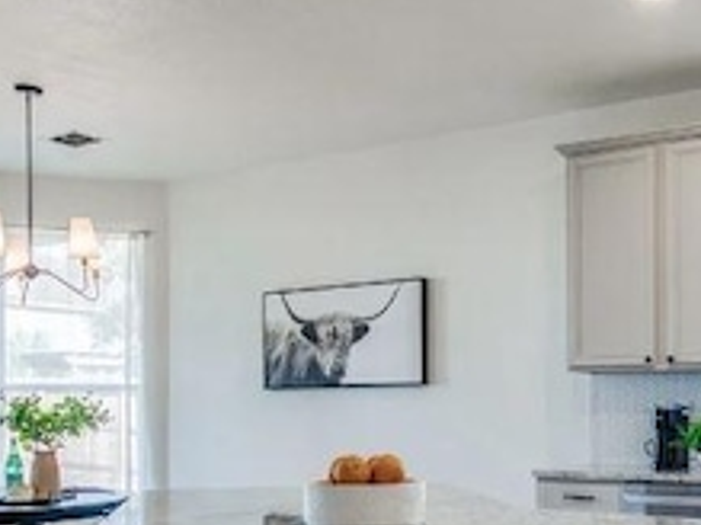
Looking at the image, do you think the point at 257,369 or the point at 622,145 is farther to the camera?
the point at 257,369

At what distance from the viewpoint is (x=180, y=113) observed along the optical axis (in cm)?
559

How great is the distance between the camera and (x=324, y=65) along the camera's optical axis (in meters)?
4.72

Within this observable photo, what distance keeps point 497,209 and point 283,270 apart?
1.62 m

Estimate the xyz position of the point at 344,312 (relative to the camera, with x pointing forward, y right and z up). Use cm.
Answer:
(611, -1, -31)

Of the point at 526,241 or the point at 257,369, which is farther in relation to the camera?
the point at 257,369

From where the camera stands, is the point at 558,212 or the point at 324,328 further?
the point at 324,328

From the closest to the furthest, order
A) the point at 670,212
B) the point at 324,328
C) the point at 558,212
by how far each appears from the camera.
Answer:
the point at 670,212
the point at 558,212
the point at 324,328

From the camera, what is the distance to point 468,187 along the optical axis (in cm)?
561

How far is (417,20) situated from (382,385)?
2.41 meters

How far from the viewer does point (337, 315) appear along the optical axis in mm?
6138

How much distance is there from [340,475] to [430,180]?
141 inches

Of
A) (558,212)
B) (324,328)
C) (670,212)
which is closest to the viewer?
(670,212)

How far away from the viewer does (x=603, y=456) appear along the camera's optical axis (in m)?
4.86

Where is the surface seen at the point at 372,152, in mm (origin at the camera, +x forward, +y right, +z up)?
(6096, 162, 629)

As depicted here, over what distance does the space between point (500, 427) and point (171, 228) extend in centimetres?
292

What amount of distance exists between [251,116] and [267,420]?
1.99 m

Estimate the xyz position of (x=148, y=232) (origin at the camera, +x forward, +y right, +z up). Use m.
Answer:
(7.18, -1.30, 0.17)

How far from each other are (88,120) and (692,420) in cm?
351

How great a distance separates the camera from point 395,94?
16.7 feet

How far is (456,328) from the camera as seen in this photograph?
5.60 meters

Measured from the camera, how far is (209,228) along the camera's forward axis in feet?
22.9

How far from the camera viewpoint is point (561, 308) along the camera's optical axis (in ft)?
16.8
